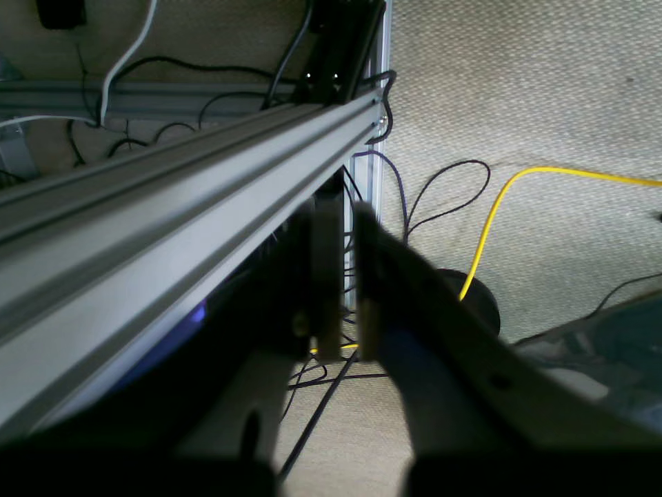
Distance, point (502, 141) to the aluminium rail at (109, 228)?
Answer: 20.8 inches
Which object, point (650, 266) or the aluminium rail at (109, 228), has more distance to the camera?
Answer: point (650, 266)
Which sits in front relative to the camera, point (3, 62) or point (438, 105)?
Answer: point (438, 105)
Tell me if point (596, 72) is nearer to the camera than 10 inches. Reply YES or NO.
Answer: NO
How far is point (394, 429) from where the picture was taken?
Answer: 34.5 inches
Point (3, 62) to point (40, 386), how far?
Answer: 34.2 inches
As seen in the photo, which lies farther from the camera: point (502, 141) or point (40, 386)?
Answer: point (502, 141)
What's the straight distance from point (650, 266) over to point (438, 105)?
Answer: 15.9 inches
